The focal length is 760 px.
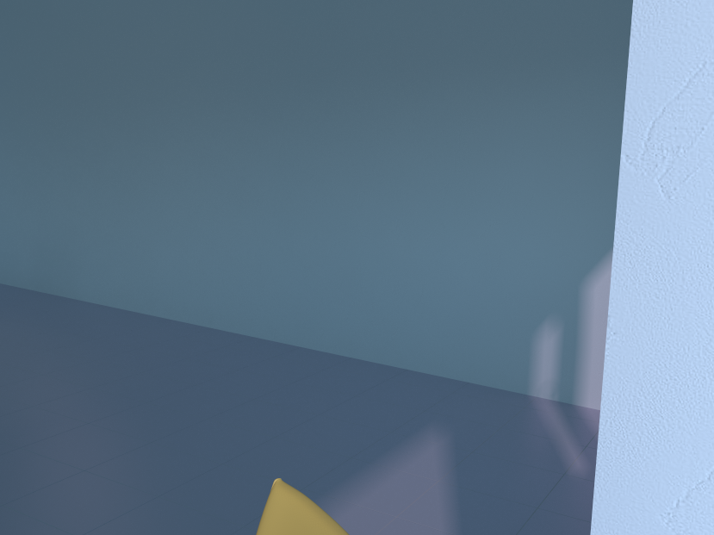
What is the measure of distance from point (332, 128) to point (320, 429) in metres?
1.97

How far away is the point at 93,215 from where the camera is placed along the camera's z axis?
5.87 meters

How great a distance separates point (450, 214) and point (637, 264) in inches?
143

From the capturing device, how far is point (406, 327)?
443 cm

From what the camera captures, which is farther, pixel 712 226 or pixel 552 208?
pixel 552 208

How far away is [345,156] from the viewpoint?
15.0 ft

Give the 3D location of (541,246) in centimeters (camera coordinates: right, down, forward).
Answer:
(96, -11, 399)

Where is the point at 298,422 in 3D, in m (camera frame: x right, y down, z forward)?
(-0.27, 0.72, 3.53)

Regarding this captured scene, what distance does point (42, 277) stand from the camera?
632 cm

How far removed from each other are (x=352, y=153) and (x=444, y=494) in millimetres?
2322

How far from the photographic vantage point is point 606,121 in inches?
151

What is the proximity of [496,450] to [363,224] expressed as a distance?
1700 millimetres

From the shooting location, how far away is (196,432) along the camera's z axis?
3367 millimetres

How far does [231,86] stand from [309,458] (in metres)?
2.82

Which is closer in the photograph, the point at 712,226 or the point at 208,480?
the point at 712,226

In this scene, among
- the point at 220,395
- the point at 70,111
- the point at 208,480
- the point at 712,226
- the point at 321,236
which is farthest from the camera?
the point at 70,111

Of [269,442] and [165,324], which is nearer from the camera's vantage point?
[269,442]

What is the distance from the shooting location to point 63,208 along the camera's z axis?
607cm

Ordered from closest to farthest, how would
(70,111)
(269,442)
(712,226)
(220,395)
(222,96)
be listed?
(712,226) → (269,442) → (220,395) → (222,96) → (70,111)

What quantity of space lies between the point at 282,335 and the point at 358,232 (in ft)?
3.01

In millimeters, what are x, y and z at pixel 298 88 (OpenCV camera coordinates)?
(-367, -1123, 4766)

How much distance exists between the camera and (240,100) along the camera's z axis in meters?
4.99

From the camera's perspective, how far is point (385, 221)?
445cm
